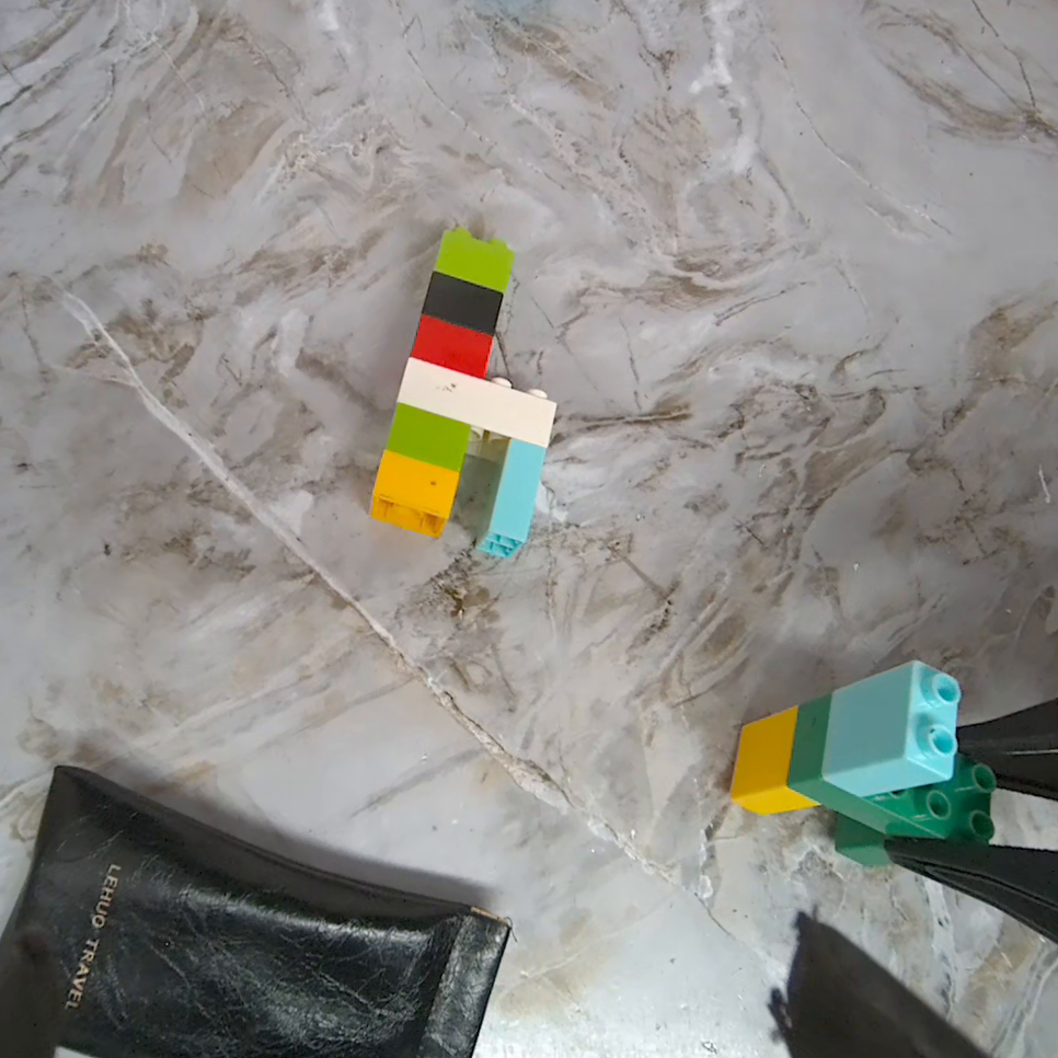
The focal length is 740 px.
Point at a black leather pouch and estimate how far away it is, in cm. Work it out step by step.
Location: (283, 985)
Edge pixels: (23, 890), (472, 1050)
Apparent span = sqrt((472 - 23)**2 + (1050 - 890)**2) = 477 px
Actual span ~ 17.3 cm
Depth = focal length * actual span / apparent span = 740 * 17.3 / 477 = 26.8 cm
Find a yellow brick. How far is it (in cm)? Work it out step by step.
Location: (414, 487)
Edge pixels: (375, 482), (453, 507)
Apparent span = sqrt((453 - 375)**2 + (507 - 482)**2) = 82 px
Actual span ~ 3.2 cm
Depth = focal length * actual span / apparent span = 740 * 3.2 / 82 = 28.9 cm
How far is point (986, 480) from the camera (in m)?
0.361
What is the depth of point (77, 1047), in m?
0.262
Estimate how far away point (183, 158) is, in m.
0.349
